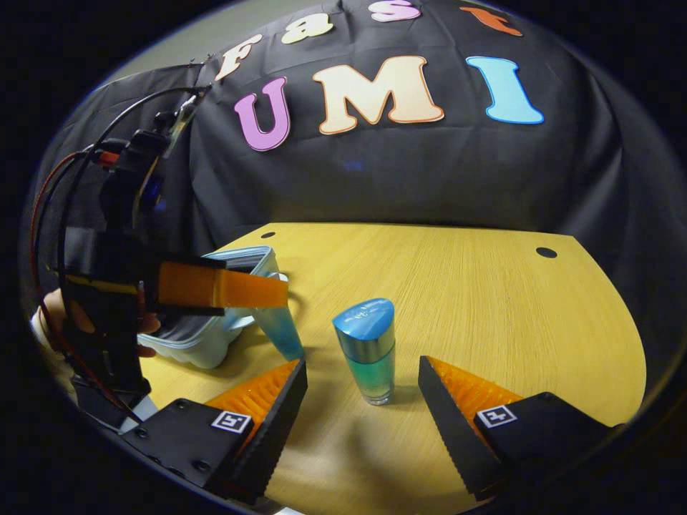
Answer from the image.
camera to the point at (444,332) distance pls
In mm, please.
288 mm
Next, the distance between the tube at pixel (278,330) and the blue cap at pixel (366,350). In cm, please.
13.0 cm
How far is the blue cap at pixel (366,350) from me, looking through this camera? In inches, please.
5.3 in
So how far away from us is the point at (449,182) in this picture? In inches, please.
23.1 in
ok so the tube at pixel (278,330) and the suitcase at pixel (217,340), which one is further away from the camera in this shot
The suitcase
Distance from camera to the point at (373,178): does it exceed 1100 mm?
No
